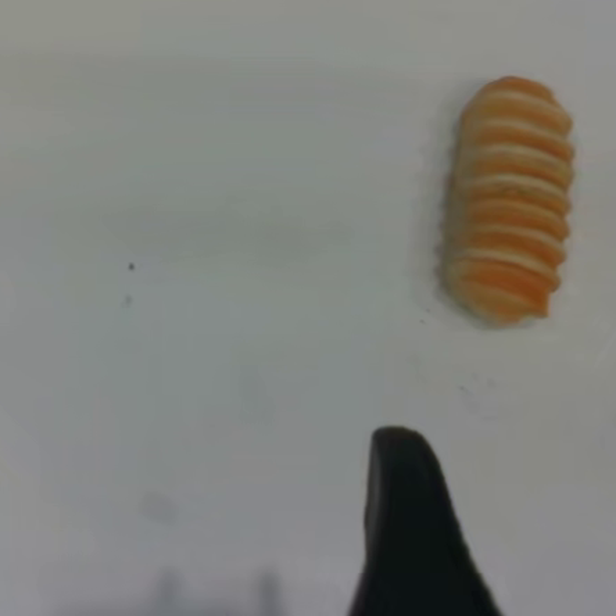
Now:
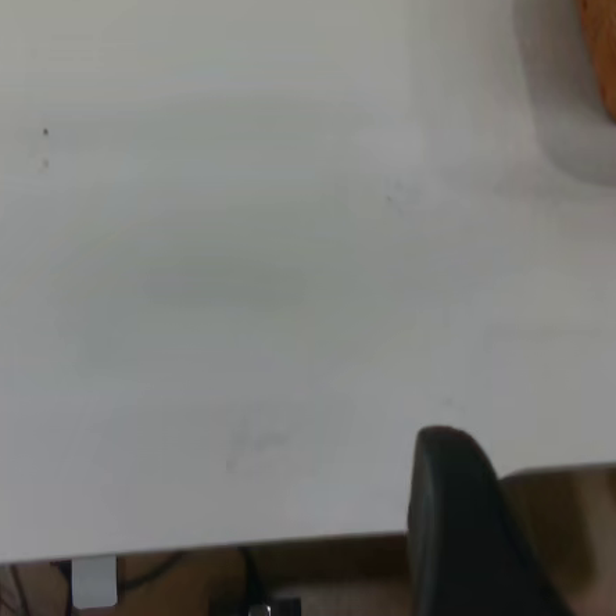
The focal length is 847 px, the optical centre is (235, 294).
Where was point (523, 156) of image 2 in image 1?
[606, 364]
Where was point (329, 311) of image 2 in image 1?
hidden
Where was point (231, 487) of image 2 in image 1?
out of view
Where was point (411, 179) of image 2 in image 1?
[487, 371]
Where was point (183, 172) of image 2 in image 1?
[260, 329]
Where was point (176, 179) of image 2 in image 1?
[252, 335]
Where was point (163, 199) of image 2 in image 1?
[236, 354]
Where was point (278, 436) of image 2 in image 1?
out of view
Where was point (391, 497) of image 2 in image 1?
out of view
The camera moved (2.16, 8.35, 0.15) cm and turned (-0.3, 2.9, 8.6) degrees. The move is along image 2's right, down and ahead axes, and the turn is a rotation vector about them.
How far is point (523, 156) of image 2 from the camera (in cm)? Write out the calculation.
Match in image 1: (606, 364)
Lens distortion: small
Corrected for the turn = (606, 364) rotated by (0.3, -2.9, -8.6) degrees = (562, 306)
Shift in y = 306 - 156 = 150 px
Pixels from centre = 306 - 294 = 12 px
Depth = (focal length * move down - pixels from centre * move ahead) / shift = (847 * 8.35 - 12 * 0.15) / 150 = (7072.45 - 1.8) / 150 = 7070.65 / 150 = 47.1 cm
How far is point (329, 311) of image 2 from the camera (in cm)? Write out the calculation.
Match in image 1: hidden, so can't triangulate
Depth by eye: about 43.9 cm
